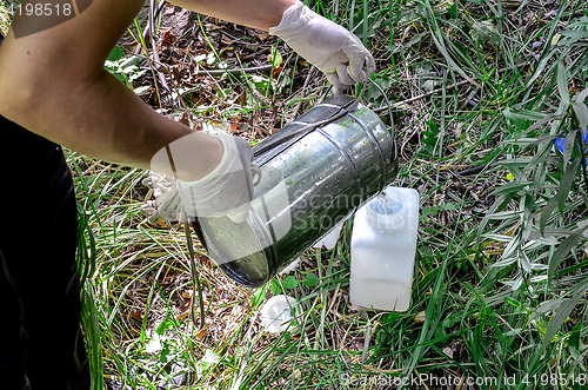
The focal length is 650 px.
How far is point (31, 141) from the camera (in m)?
0.883
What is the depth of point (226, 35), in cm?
165.3
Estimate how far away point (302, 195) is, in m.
0.984
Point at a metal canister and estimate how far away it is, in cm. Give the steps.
Position in the image: (305, 189)
Opposite edges: (225, 271), (375, 116)
Size in the image = √((375 - 225)² + (271 - 116)²) = 216 px
Physical size ≈ 33.6 cm
Distance = focal length · physical size / size in the image = 650 · 33.6 / 216 = 101.1 cm
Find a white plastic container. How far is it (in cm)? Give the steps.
Position in the image: (385, 250)
Opposite edges: (375, 308), (394, 187)
Size in the image = √((394 - 375)² + (308 - 187)²) = 122 px
Physical size ≈ 21.0 cm
Distance = focal length · physical size / size in the image = 650 · 21.0 / 122 = 111.9 cm
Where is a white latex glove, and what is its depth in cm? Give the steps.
Position in the image: (222, 184)
Opposite edges: (199, 216), (249, 146)
Size in the image = √((249 - 199)² + (216 - 146)²) = 86 px
Physical size ≈ 12.0 cm
Distance = focal length · physical size / size in the image = 650 · 12.0 / 86 = 90.7 cm
